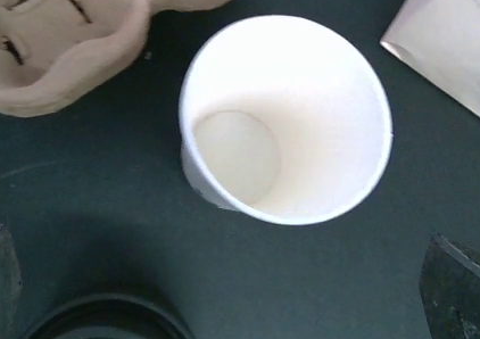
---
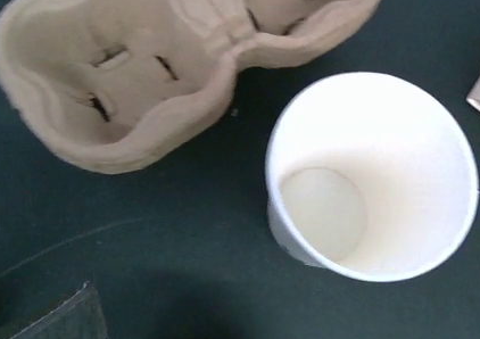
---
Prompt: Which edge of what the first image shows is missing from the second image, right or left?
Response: right

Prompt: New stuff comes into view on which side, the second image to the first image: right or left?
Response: right

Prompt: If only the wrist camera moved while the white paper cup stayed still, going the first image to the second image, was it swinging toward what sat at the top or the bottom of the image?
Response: the top

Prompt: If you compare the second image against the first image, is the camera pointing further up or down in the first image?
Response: down

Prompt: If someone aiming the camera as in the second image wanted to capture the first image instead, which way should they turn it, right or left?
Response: right

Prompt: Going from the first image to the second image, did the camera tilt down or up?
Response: up

